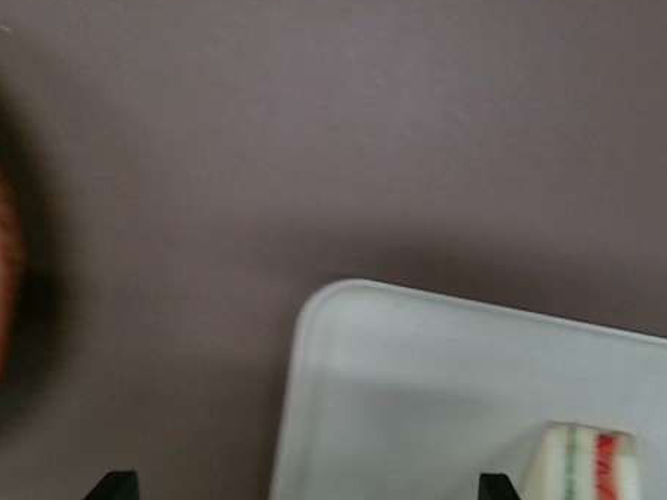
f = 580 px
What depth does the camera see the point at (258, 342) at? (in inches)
Roughly 13.2 inches.
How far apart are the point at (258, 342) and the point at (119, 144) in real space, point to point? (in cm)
Roughly 13.5 centimetres.
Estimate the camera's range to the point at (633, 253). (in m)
Roughly 0.299 metres.
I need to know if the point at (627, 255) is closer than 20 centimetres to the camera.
No.
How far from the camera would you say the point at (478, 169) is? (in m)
Roughly 0.303 metres.
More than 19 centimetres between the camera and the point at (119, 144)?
Yes.
